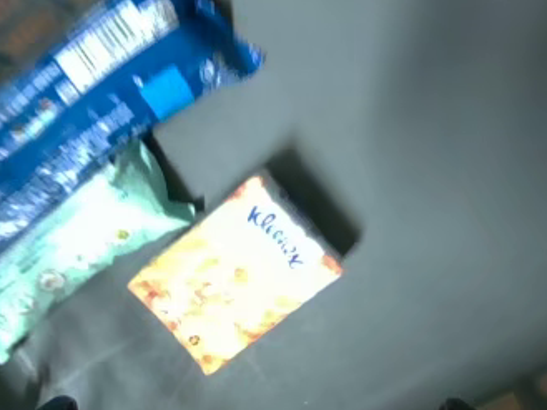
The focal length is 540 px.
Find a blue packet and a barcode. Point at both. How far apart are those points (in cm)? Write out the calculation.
Blue packet: pixel (153, 52), depth ≈ 20.4 cm
Barcode: pixel (127, 29), depth ≈ 20.3 cm
Gap across the image ≈ 1.3 cm
Depth gap = 20.4 - 20.3 = 0.1 cm
Straight-line distance = sqrt(gap across the image^2 + depth gap^2) = sqrt(1.3^2 + 0.1^2) = 1.3 cm
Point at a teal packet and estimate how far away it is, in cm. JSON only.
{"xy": [117, 216], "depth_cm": 22.3}
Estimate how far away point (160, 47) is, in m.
0.204
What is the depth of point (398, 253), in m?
0.233
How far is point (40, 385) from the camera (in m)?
0.272
